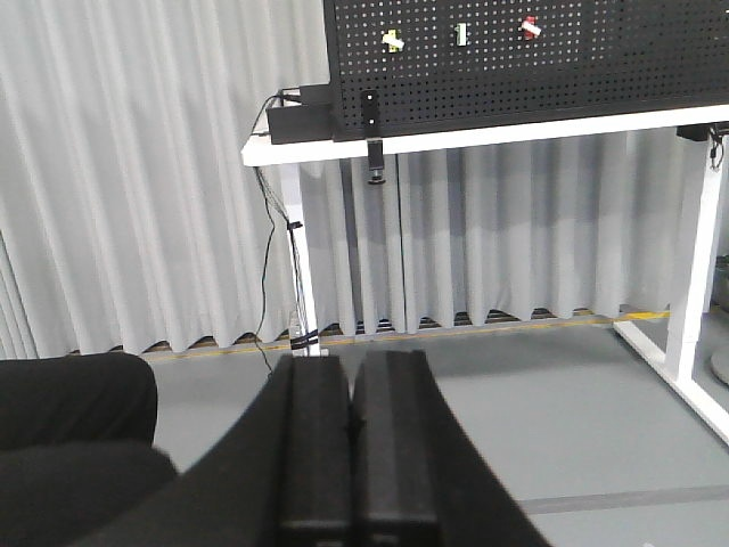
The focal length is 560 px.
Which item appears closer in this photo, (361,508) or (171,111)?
(361,508)

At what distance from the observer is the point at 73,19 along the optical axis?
66.38 inches

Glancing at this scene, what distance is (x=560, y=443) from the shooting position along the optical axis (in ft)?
4.825

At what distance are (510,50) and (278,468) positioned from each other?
1100mm

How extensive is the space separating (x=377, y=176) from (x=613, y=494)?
918 mm

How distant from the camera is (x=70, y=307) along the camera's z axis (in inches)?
75.78

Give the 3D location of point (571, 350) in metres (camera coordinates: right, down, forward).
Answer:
(0.734, 0.335, 1.885)

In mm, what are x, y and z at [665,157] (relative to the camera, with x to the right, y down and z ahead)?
(1035, -304, 1862)

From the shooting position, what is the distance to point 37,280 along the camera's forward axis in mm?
1914

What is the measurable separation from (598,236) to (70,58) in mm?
1796

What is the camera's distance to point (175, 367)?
6.485 feet

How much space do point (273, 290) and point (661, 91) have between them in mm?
1342

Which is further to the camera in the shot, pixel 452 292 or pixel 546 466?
pixel 452 292

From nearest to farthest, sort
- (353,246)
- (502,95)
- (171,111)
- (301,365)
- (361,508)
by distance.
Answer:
(361,508) → (301,365) → (502,95) → (171,111) → (353,246)

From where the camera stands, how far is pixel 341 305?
6.485 ft

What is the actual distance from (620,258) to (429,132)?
1176mm

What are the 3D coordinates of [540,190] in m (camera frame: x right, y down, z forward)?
(0.640, -0.200, 1.904)

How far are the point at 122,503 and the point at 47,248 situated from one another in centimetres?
157.3

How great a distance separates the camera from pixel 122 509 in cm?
56.5

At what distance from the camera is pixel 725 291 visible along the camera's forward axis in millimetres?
2011

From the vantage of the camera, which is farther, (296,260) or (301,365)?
(296,260)

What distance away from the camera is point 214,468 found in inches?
3.01

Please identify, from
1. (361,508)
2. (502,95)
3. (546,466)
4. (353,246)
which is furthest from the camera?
(353,246)
